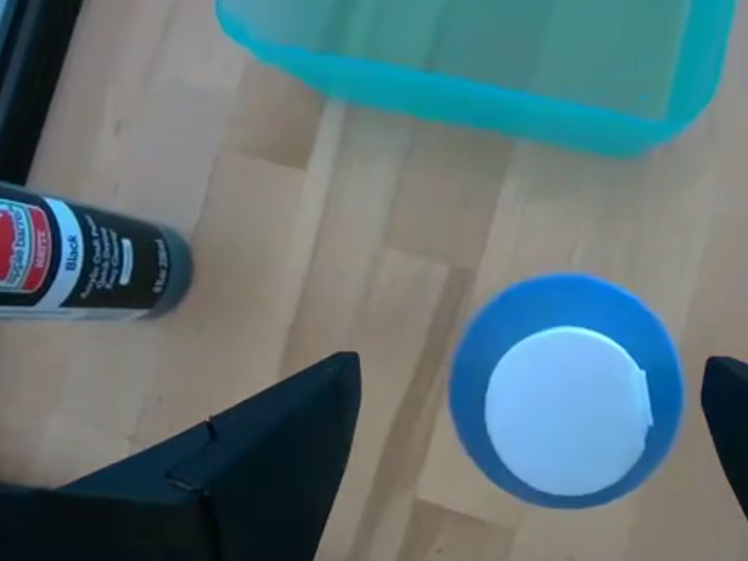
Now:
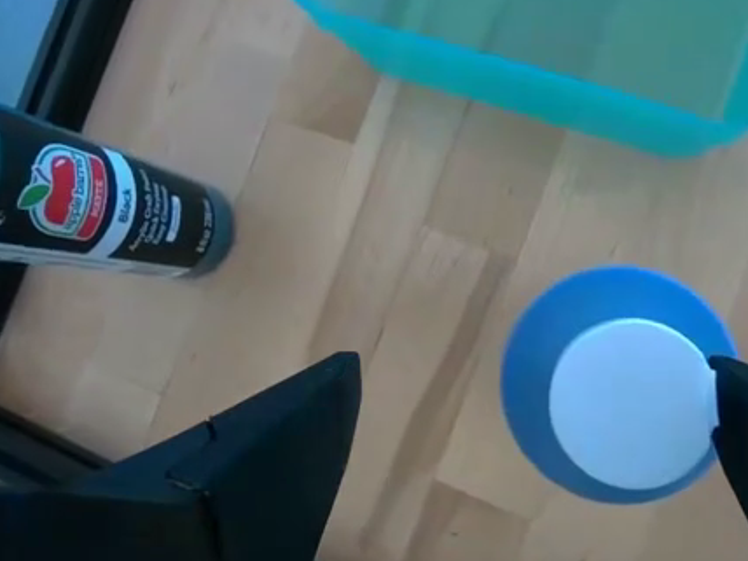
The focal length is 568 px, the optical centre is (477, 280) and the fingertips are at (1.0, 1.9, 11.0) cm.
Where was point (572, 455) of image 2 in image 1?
[512, 468]
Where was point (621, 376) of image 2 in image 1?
[553, 386]
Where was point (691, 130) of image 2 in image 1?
[634, 131]
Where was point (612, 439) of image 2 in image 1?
[549, 449]
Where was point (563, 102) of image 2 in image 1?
[510, 114]
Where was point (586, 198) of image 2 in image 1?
[540, 204]
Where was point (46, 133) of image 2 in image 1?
out of view
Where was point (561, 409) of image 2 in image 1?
[501, 419]
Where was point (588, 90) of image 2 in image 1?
[526, 100]
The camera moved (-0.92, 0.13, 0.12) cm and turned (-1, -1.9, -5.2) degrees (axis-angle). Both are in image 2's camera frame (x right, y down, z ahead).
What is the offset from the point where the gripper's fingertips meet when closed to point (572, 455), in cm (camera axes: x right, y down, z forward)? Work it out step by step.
Match in image 1: (512, 468)
Lens distortion: small
With the camera's turn undone = (512, 468) rotated by (1, 1.9, 5.2) degrees = (514, 461)
Parallax in x = 514 - 572 = -58 px
Pixels from centre = 514 - 477 = 37 px
Depth = (focal length · move right - pixels from centre · move ahead) / parallax = (568 · (-0.92) - 37 · 0.12) / (-58) = (-522.56 - 4.44) / (-58) = -527 / (-58) = 9.1 cm
Right of the camera = (x - centre x) · depth / focal length = (572 - 477) · 9.1 / 568 = 1.5 cm
Down from the camera = (y - centre y) · depth / focal length = (455 - 280) · 9.1 / 568 = 2.8 cm
From the fingertips = (right, down, depth) - fingertips = (1.5, 2.8, 9.1) - (1.0, 1.9, 11.0) = (0.5, 0.9, -1.9) cm
Between the fingers? yes
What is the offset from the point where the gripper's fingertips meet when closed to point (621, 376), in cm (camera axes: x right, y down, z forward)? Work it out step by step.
Match in image 1: (553, 386)
Lens distortion: small
With the camera's turn undone = (553, 386) rotated by (1, 1.9, 5.2) degrees = (562, 384)
Parallax in x = 562 - 621 = -59 px
Pixels from centre = 562 - 477 = 85 px
Depth = (focal length · move right - pixels from centre · move ahead) / parallax = (568 · (-0.92) - 85 · 0.12) / (-59) = (-522.56 - 10.2) / (-59) = -532.76 / (-59) = 9.0 cm
Right of the camera = (x - centre x) · depth / focal length = (621 - 477) · 9.0 / 568 = 2.3 cm
Down from the camera = (y - centre y) · depth / focal length = (376 - 280) · 9.0 / 568 = 1.5 cm
From the fingertips = (right, down, depth) - fingertips = (2.3, 1.5, 9.0) - (1.0, 1.9, 11.0) = (1.3, -0.4, -2.0) cm
Between the fingers? yes
